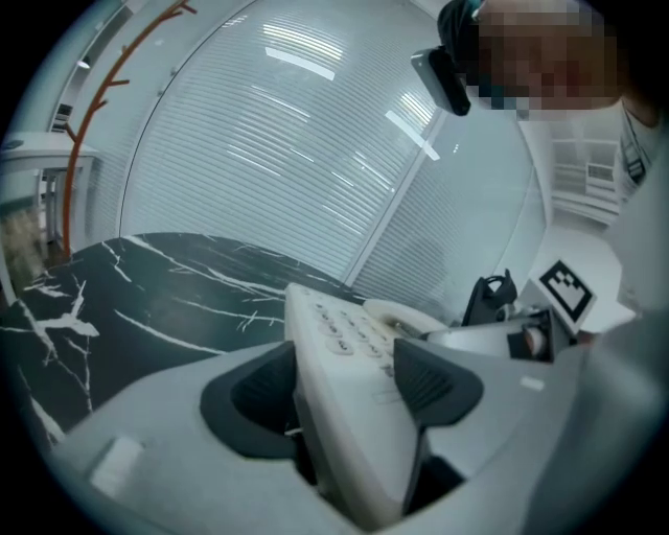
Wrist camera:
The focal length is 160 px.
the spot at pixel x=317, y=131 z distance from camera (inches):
17.7
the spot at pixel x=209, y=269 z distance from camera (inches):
11.1
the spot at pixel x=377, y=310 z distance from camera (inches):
5.7
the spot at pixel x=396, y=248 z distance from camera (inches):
25.3
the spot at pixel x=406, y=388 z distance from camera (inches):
2.6
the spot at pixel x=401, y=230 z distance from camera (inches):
24.6
